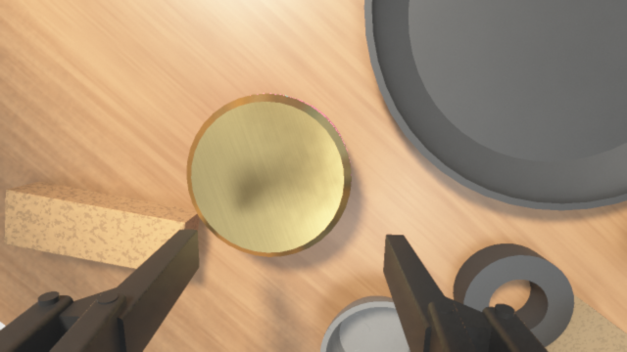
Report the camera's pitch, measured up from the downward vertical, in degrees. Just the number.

10

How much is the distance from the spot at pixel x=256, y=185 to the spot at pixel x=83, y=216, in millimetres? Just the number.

100

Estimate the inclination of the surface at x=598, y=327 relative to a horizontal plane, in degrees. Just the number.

90

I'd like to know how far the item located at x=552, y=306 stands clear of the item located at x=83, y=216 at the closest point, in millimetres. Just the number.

160

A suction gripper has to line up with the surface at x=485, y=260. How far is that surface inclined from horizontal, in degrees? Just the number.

89

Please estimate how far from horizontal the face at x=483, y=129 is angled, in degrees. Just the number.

0

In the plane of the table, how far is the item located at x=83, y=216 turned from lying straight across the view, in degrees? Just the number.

10

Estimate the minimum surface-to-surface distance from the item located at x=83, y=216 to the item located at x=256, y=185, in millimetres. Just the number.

11

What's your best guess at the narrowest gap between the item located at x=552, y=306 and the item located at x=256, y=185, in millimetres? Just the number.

83

